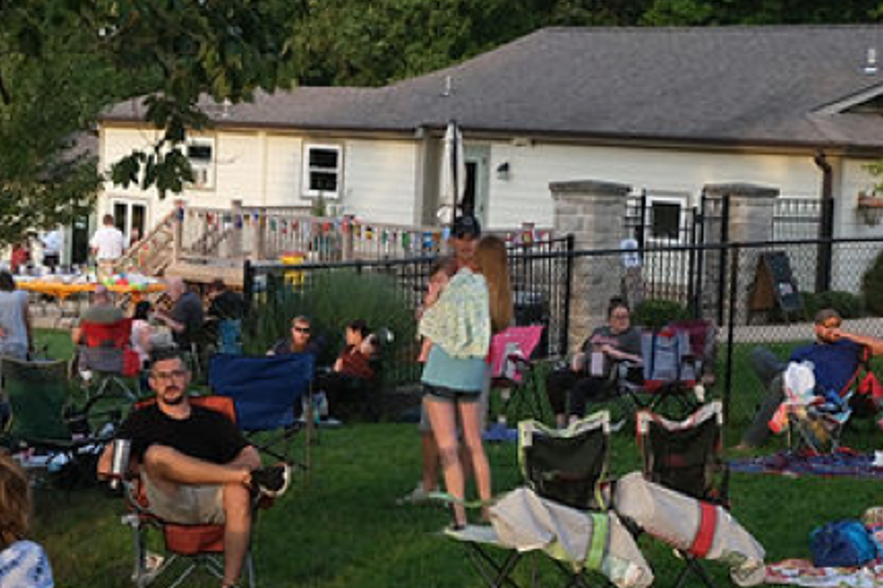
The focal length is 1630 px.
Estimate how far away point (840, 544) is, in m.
8.562
